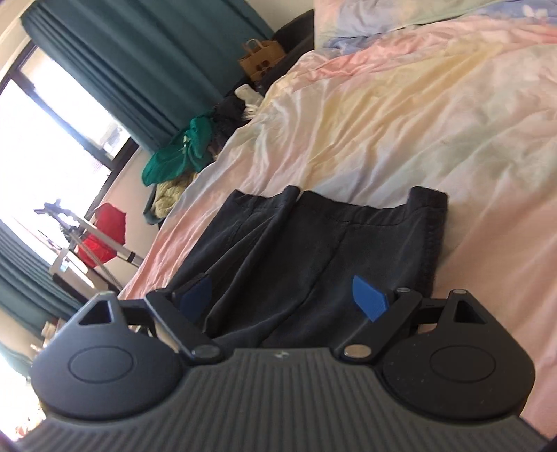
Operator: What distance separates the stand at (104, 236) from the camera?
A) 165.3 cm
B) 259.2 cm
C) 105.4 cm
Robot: C) 105.4 cm
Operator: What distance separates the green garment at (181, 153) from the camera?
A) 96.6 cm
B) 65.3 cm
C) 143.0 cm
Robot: C) 143.0 cm
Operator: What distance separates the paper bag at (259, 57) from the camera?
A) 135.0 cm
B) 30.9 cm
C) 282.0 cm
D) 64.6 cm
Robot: A) 135.0 cm
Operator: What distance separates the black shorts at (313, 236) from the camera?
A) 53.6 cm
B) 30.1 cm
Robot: B) 30.1 cm
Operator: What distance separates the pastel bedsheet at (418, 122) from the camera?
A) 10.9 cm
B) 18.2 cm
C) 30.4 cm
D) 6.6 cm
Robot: C) 30.4 cm
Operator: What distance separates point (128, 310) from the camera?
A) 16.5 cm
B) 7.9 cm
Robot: B) 7.9 cm
